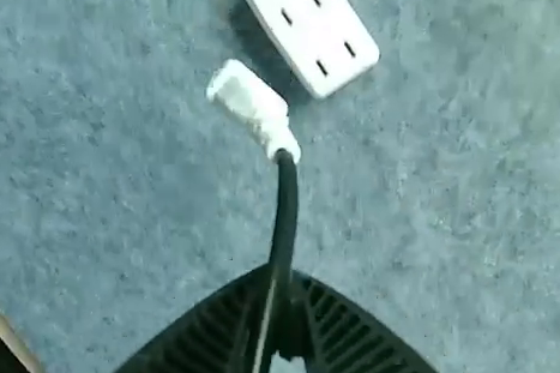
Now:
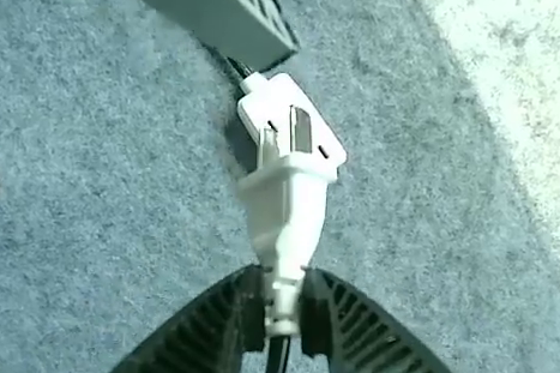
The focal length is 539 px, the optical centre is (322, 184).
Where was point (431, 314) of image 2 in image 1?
[473, 231]
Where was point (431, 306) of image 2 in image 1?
[473, 223]
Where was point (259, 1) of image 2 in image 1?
out of view
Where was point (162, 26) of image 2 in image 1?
out of view
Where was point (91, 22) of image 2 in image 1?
out of view
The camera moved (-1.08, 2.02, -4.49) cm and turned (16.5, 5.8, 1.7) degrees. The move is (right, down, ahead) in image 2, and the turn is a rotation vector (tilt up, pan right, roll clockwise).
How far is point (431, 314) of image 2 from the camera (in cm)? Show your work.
Match in image 1: (473, 231)
Lens distortion: small
Corrected for the turn = (473, 231) rotated by (-16.5, -5.8, -1.7) degrees = (427, 389)
Parallax in y = 389 - 314 = 75 px
Pixels from centre = 389 - 184 = 205 px
Depth = (focal length · move down - pixels from centre · move ahead) / parallax = (539 · 2.02 - 205 · (-4.49)) / 75 = (1088.78 - (-920.45)) / 75 = 2009.23 / 75 = 26.8 cm
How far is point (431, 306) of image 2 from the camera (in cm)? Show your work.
Match in image 1: (473, 223)
Lens distortion: small
Corrected for the turn = (473, 223) rotated by (-16.5, -5.8, -1.7) degrees = (426, 380)
Parallax in y = 380 - 306 = 74 px
Pixels from centre = 380 - 184 = 196 px
Depth = (focal length · move down - pixels from centre · move ahead) / parallax = (539 · 2.02 - 196 · (-4.49)) / 74 = (1088.78 - (-880.04)) / 74 = 1968.82 / 74 = 26.6 cm
